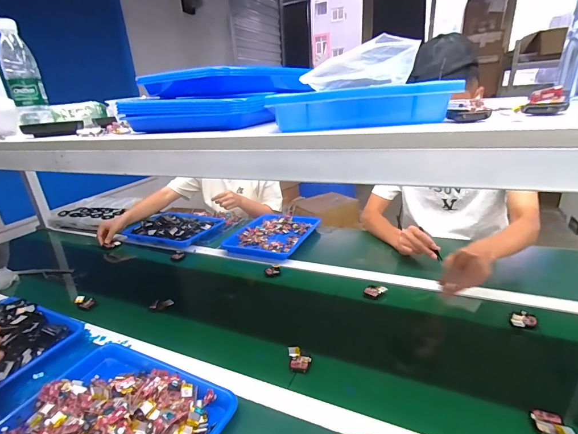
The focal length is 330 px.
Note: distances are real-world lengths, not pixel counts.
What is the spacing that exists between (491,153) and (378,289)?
0.508 metres

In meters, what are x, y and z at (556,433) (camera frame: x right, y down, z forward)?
(0.359, 0.292, 0.440)

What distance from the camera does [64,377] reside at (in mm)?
547

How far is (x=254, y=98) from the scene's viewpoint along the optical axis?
48.9cm

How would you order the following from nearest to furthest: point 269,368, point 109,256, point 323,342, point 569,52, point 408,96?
point 408,96, point 569,52, point 269,368, point 109,256, point 323,342

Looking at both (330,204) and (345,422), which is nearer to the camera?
(345,422)

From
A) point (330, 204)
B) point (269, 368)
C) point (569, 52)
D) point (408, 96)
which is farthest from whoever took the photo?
point (330, 204)

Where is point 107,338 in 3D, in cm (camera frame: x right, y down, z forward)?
(-39.2, 26.2, 67.3)

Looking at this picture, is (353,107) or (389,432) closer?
(353,107)

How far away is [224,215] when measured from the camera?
4.072ft

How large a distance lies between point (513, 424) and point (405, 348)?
27.63 inches

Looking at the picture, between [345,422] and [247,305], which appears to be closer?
[345,422]

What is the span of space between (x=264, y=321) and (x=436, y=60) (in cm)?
112.0

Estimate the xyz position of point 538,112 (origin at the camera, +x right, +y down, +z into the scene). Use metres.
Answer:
(0.272, -0.113, 0.376)

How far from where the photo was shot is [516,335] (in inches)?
24.88

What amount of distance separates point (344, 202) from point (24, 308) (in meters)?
2.284

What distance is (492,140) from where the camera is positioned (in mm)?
324

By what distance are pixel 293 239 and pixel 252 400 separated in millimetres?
585

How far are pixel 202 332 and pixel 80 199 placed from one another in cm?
92.6

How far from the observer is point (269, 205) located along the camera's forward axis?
135.4 centimetres

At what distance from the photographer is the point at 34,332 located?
2.119ft

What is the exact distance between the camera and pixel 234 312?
141.3cm

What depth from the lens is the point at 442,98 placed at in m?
0.376
